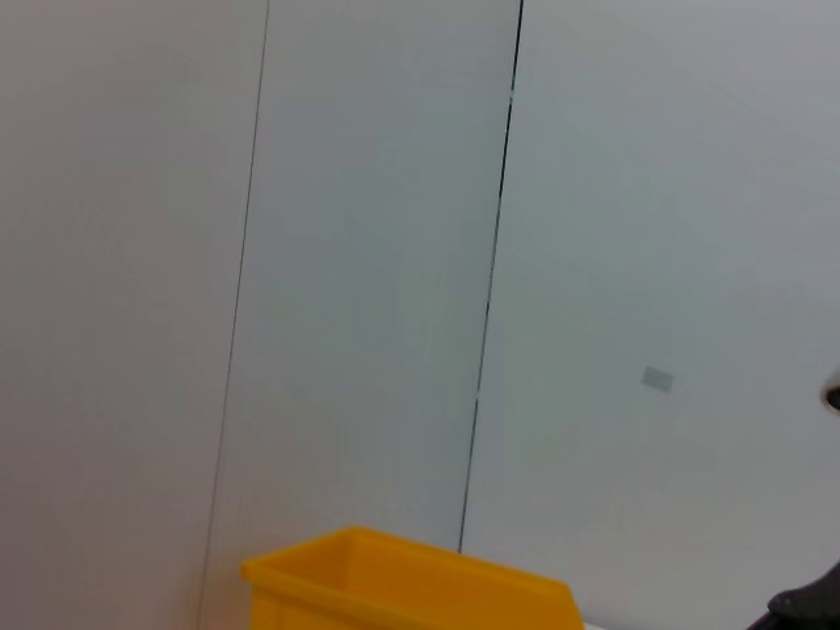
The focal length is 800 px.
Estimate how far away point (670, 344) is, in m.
0.817
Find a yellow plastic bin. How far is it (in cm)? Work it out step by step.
Location: (406, 589)
Opposite edges: (243, 578), (549, 578)
Span in the image = 549 - 243 = 306 px
Actual span ≈ 21.2 cm
Distance from the camera = focal length · actual span / span in the image = 800 · 21.2 / 306 = 55.4 cm
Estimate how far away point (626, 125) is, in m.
0.848
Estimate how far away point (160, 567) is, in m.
0.545
